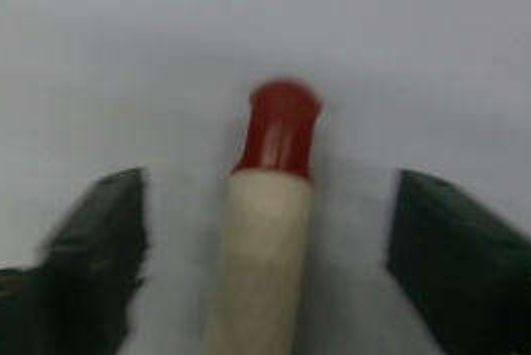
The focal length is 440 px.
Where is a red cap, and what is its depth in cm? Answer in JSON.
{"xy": [286, 104], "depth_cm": 12.3}
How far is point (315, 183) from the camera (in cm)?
13.7
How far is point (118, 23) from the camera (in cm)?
15.9
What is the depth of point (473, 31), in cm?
15.5
